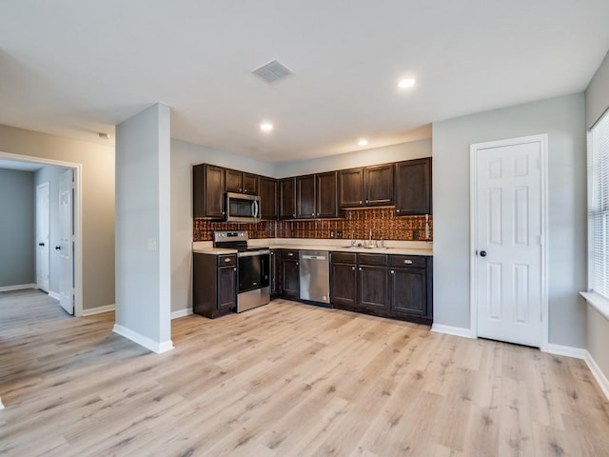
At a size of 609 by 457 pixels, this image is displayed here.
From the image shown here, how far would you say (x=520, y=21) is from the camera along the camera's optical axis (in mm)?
1866

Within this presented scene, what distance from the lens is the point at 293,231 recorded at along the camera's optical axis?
234 inches

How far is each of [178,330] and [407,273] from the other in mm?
3068

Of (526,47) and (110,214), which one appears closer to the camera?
(526,47)

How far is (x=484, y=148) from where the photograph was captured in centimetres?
327

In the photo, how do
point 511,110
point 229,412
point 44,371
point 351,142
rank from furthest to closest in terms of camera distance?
point 351,142, point 511,110, point 44,371, point 229,412

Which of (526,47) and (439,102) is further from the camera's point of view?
(439,102)

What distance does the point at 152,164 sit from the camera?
3146 millimetres

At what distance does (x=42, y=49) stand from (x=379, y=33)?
2.44 meters

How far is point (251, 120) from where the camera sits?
3.53m

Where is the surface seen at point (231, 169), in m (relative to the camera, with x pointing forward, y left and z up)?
(4.71, 1.18, 0.95)

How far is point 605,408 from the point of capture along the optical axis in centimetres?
204

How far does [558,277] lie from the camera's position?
2.90 meters

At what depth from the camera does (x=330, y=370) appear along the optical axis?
262 cm

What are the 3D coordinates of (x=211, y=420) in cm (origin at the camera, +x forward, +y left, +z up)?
(194, 62, -129)

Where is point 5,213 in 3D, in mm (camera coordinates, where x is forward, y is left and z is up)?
(6164, 6364, 314)

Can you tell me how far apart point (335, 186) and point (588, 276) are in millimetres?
3317

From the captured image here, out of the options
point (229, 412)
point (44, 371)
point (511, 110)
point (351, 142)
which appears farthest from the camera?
point (351, 142)

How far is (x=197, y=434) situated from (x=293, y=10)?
2679 mm

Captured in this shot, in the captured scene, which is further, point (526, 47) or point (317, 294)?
point (317, 294)

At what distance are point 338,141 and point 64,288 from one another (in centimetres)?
502

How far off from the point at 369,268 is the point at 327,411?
244 cm

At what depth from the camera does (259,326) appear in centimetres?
382
